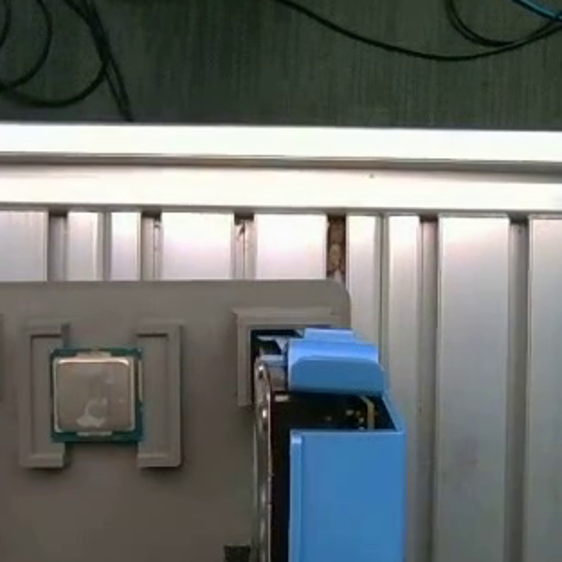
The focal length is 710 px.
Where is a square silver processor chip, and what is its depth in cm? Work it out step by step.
Position in the image: (94, 384)
Opposite edges: (53, 395), (135, 395)
Size in pixels = 135 - 53 = 82 px
Physical size: about 3.3 cm
Depth = focal length * physical size / size in pixels = 710 * 3.3 / 82 = 28.6 cm
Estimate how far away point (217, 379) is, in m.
0.297
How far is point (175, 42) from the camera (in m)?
1.144
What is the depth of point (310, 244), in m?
0.308
